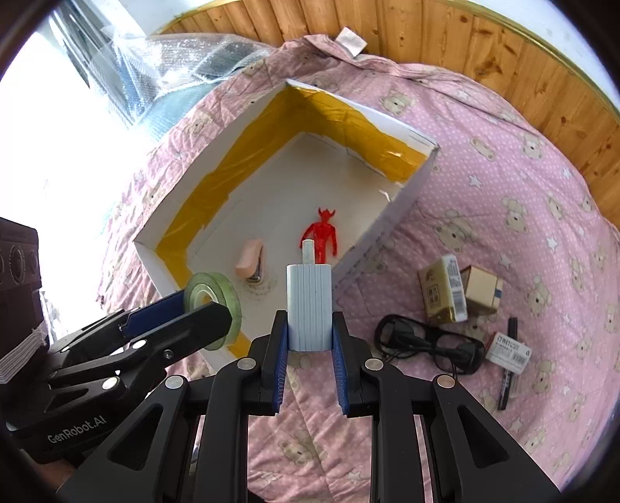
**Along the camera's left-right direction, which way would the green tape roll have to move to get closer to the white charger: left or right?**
right

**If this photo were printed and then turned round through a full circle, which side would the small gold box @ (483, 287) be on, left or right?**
right

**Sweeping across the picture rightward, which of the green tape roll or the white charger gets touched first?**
the green tape roll

